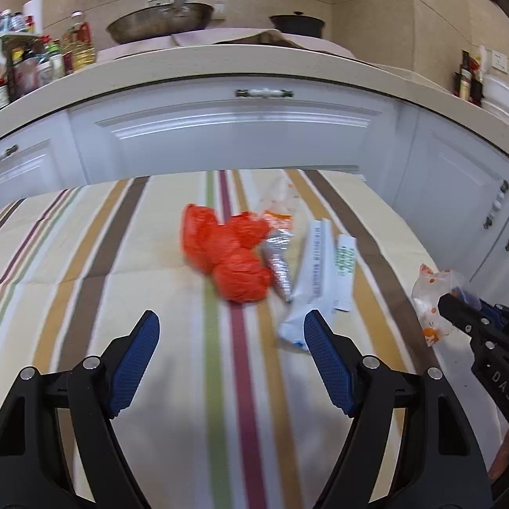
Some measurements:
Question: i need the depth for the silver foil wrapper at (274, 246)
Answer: 21.4 cm.

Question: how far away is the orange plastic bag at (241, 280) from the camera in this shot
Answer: 17.5 cm.

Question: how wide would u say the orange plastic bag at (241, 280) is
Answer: 3.9 cm.

